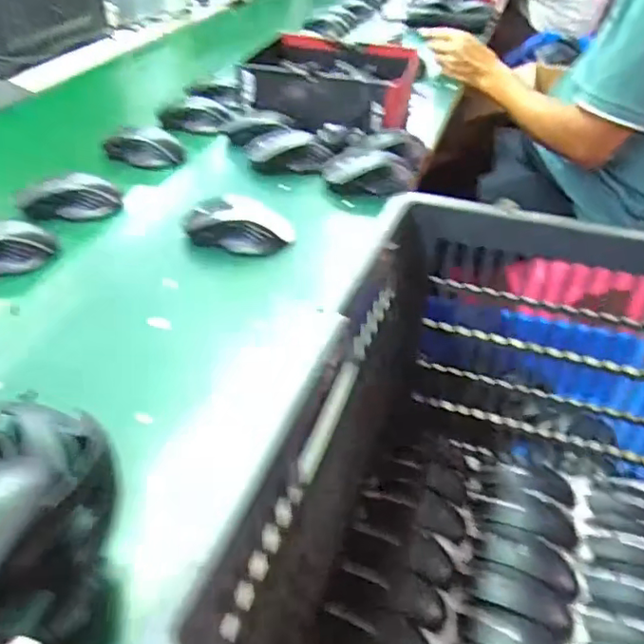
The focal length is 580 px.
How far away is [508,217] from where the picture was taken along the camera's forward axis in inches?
21.66

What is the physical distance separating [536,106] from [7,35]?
0.911m

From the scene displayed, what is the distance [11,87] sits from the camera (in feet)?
3.309

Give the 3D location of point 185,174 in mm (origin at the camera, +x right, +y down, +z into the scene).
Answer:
(-183, -198, 777)

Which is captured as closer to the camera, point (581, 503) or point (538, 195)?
point (581, 503)

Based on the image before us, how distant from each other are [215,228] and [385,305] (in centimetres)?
19.6

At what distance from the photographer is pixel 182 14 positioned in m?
1.375

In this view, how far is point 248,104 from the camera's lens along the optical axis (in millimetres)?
858

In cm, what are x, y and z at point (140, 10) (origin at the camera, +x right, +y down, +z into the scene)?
(-43.9, -75.1, 139.9)

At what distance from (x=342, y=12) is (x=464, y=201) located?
103.0cm

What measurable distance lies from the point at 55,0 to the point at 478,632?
1.180 meters

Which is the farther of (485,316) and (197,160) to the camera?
(197,160)

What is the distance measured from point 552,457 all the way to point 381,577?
57.2 centimetres

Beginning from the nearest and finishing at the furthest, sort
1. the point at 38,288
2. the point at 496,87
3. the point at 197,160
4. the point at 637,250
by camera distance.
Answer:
the point at 637,250 < the point at 38,288 < the point at 197,160 < the point at 496,87

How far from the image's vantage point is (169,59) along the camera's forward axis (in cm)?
131.6

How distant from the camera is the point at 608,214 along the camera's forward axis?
1023mm

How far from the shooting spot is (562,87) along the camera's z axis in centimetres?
110.1

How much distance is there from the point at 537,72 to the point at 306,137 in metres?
1.135

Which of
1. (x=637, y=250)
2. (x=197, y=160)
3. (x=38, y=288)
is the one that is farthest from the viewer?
(x=197, y=160)

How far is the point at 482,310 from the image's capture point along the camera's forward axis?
24.73 inches

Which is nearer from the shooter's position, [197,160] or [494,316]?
[494,316]

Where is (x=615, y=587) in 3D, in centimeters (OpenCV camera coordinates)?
(30.8, 27.9, 60.9)

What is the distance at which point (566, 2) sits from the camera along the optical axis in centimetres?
223.4
